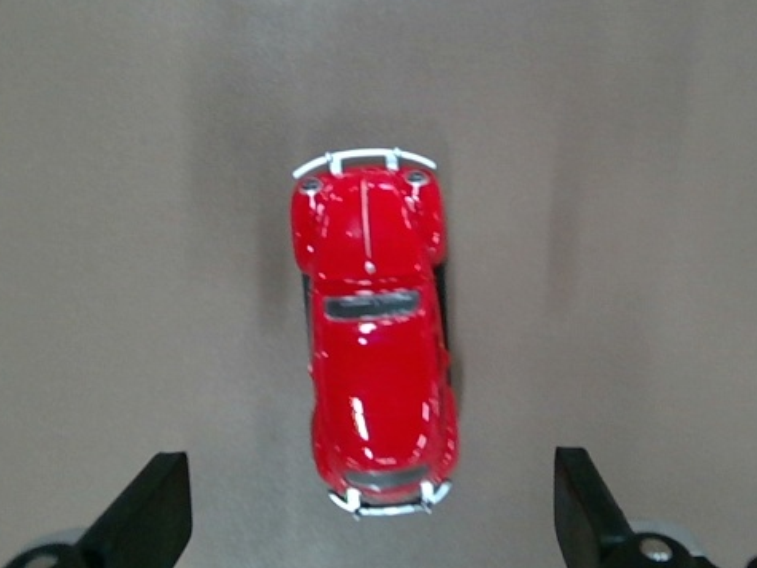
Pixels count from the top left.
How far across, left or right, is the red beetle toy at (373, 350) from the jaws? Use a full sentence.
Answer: Laterally, the red beetle toy at (373, 350) lies away from the gripper tips by 0.1 cm to the left.
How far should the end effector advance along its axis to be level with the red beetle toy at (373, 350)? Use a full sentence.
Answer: The gripper's remaining advance to be level with the red beetle toy at (373, 350) is 1.0 cm.
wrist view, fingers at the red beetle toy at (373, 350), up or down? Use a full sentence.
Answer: For pointing at the red beetle toy at (373, 350), the required shift in the wrist image is up.
